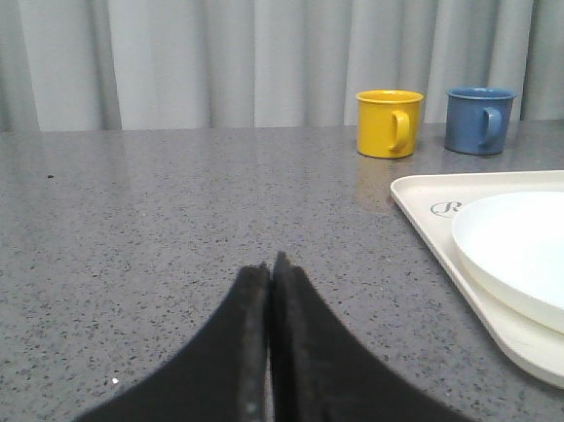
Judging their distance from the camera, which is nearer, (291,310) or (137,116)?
(291,310)

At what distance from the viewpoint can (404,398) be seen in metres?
0.07

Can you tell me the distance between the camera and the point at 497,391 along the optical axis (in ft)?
0.72

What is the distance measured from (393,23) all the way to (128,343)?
22.76 inches

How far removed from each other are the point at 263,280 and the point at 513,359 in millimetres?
172

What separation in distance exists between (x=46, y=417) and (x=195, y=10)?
56.4 centimetres

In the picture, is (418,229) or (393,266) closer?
(393,266)

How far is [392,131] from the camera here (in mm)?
533

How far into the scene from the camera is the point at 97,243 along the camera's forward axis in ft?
1.19

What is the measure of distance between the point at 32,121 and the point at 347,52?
0.47 m

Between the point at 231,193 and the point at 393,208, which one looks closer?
the point at 393,208

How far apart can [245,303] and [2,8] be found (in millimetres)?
718

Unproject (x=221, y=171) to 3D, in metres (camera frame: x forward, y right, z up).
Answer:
(0.520, -0.066, 0.043)

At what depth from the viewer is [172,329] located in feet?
0.87

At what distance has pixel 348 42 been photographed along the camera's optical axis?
0.68m

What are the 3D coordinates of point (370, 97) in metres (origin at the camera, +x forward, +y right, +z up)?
(0.586, 0.109, 0.140)

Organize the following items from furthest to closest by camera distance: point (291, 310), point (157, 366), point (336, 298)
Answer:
point (336, 298) > point (157, 366) > point (291, 310)

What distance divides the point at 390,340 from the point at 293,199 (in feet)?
0.68

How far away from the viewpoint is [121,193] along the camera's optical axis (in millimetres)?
465

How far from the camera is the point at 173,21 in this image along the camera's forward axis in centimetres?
64.4

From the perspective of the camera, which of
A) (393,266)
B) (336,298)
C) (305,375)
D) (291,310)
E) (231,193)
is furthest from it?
(231,193)

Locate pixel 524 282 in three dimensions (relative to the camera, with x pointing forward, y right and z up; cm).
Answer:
(30.0, 14.9, -4.4)

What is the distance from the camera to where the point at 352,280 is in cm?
30.8
